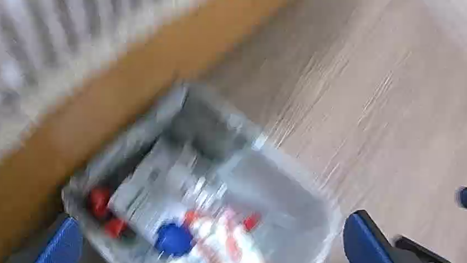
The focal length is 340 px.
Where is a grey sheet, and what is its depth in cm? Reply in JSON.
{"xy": [155, 177], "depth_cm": 52.4}
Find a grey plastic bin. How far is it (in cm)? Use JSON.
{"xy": [305, 200], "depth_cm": 45.1}
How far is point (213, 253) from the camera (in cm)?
50.3
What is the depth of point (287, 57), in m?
0.753
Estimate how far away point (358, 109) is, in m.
0.761
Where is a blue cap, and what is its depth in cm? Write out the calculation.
Position in the image: (174, 239)
Edges: (157, 231), (191, 248)
Span in pixels = √((191 − 157)² + (248 − 231)²) = 38 px
Real span ≈ 5.8 cm
Distance = focal length × real span ÷ span in pixels = 340 × 5.8 ÷ 38 = 51.9 cm
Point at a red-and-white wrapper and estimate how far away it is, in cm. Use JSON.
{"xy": [233, 261], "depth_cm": 50.0}
